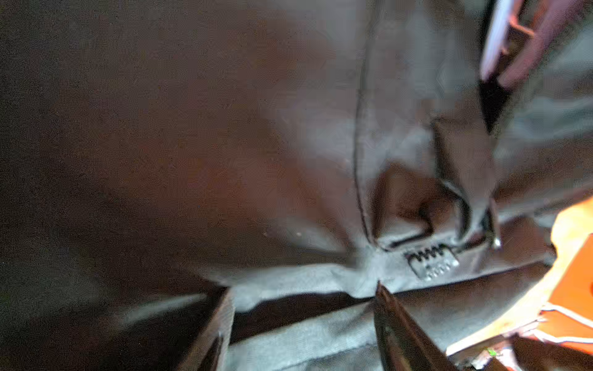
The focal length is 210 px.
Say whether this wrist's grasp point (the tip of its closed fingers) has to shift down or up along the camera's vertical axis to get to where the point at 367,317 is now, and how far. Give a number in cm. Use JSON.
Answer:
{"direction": "down", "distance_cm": 3.2}

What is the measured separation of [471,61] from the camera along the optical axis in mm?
93

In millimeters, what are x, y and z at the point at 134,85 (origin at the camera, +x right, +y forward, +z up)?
(-52, 65, 28)

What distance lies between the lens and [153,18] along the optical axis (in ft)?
0.20

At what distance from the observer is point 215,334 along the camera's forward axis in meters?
0.07

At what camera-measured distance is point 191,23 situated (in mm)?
65

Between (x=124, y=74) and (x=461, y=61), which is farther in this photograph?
(x=461, y=61)

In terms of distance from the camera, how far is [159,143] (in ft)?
0.24

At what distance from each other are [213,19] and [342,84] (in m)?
0.05

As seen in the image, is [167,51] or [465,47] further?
[465,47]

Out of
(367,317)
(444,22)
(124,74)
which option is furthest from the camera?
(367,317)

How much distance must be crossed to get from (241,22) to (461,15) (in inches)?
3.56

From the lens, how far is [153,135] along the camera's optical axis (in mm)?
71

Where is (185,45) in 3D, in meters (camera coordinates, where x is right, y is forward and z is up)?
(-0.037, 0.066, 0.040)

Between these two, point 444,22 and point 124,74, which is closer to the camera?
point 124,74

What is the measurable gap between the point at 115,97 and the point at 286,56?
5.6 centimetres

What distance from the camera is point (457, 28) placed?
0.09 meters

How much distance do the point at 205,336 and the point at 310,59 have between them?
0.10 metres

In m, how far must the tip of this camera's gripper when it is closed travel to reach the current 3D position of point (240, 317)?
0.04

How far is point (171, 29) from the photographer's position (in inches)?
2.52

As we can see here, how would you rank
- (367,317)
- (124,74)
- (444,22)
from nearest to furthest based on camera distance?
(124,74)
(444,22)
(367,317)

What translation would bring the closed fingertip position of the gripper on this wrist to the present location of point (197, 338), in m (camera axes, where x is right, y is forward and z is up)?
(-0.032, -0.028, 0.004)

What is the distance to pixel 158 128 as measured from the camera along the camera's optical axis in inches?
2.78

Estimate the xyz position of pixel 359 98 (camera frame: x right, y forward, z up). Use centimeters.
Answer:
(2.4, 8.2, 3.0)

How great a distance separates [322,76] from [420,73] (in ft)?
0.14

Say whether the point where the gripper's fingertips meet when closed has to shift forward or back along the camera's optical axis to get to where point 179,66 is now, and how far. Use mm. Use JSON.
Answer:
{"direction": "back", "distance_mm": 26}
